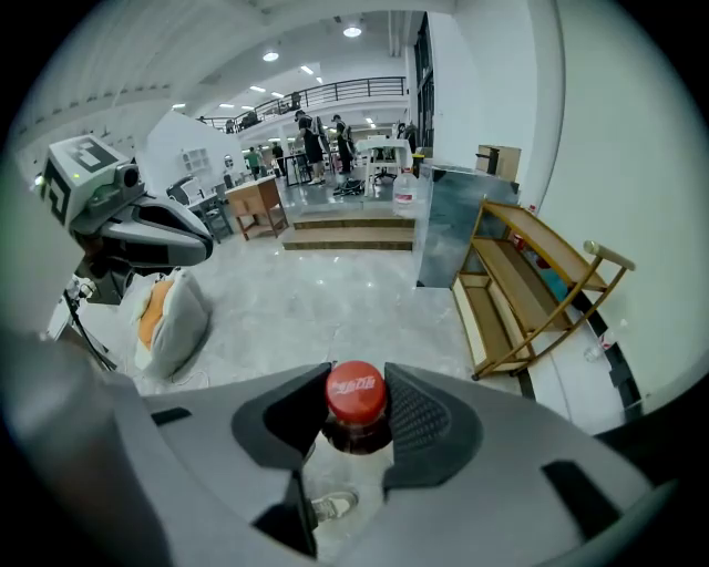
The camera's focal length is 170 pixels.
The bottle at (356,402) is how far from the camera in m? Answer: 0.08 m
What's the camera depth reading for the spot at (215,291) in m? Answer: 1.44 m
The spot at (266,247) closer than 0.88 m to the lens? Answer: no
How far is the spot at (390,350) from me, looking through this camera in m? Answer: 0.91 m
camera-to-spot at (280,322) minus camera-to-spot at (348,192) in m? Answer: -1.36 m
